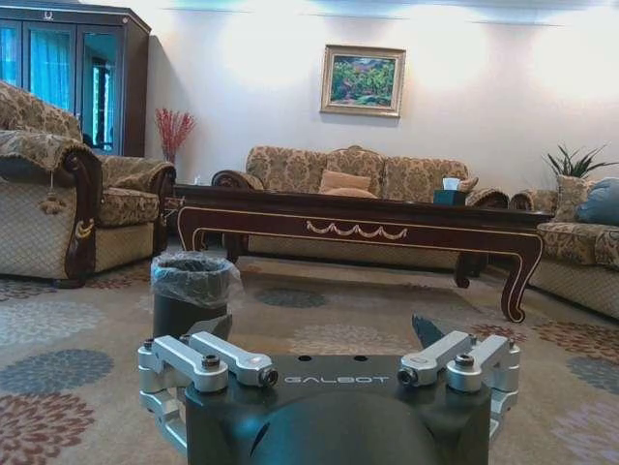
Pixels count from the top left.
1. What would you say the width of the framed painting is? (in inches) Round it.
About 31 in
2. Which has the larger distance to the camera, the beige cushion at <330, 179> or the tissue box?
The beige cushion
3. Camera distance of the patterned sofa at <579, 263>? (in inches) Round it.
About 78 in
